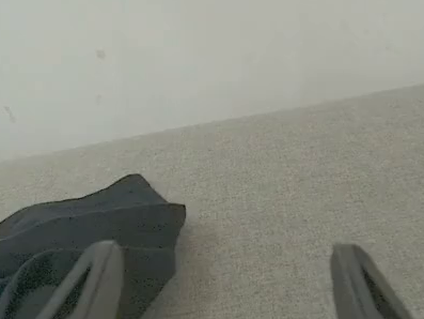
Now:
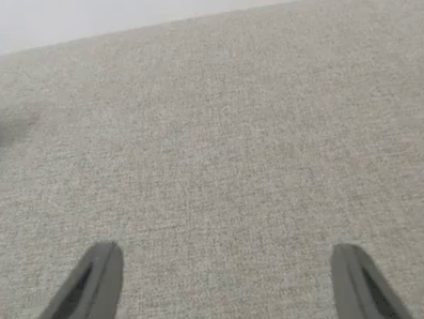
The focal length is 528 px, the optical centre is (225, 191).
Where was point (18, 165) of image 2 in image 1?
hidden
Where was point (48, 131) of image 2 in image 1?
hidden
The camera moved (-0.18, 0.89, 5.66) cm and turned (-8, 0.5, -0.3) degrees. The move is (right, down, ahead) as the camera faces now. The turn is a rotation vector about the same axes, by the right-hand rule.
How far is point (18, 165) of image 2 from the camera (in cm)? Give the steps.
Match in image 1: hidden, so can't triangulate
Estimated depth ≈ 24.3 cm
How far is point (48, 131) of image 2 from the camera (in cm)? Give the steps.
Match in image 1: hidden, so can't triangulate
Estimated depth ≈ 26.5 cm
